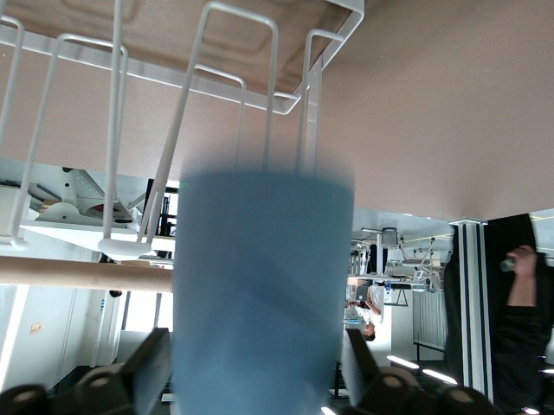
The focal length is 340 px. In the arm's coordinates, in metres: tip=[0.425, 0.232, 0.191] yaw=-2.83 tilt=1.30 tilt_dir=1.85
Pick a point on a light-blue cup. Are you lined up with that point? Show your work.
Light-blue cup: pixel (260, 286)
Spot straight below the gripper: (283, 13)
Offset right in the picture ≈ 0.004 m
Offset up in the picture ≈ 0.064 m (measured in the arm's xy plane; from this camera angle, the point appears below the landing spot)
Picture right, in the arm's axes = (cos(yaw), sin(yaw)) = (cos(-2.83), sin(-2.83)) = (-0.952, -0.307)
Picture up, in the arm's axes = (-sin(yaw), cos(yaw)) = (0.307, -0.952)
Move = offset right · picture right + offset up · picture up = 0.004 · (-0.952, -0.307) + 0.064 · (0.307, -0.952) = (0.016, -0.062) m
New position = tip + move = (0.425, 0.232) + (0.016, -0.062) = (0.441, 0.170) m
Length of the move = √(0.016² + (-0.062)²) = 0.064 m
Lined up (within 0.02 m)? 0.064 ≥ 0.02, so no
